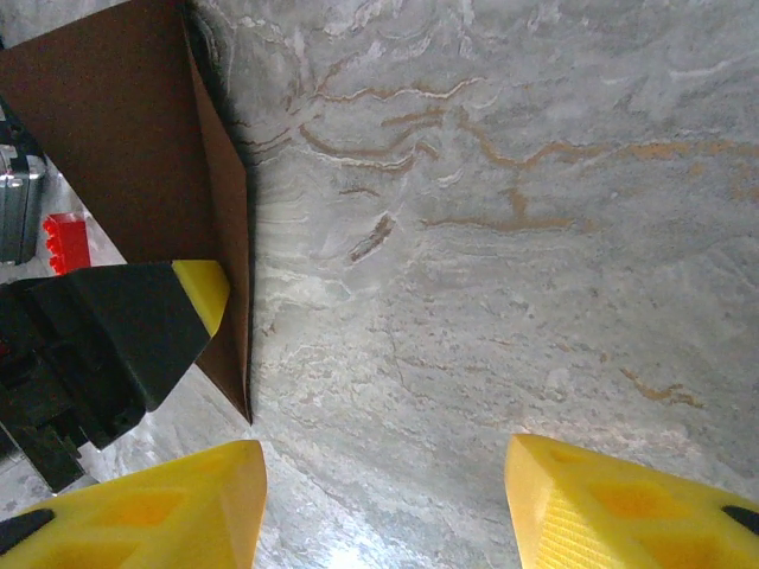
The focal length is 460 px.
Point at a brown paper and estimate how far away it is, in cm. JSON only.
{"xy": [107, 89], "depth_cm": 19.2}
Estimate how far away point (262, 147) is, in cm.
18.2
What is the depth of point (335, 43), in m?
0.14
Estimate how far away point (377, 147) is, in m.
0.14
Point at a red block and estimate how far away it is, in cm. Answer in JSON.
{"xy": [67, 230], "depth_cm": 37.0}
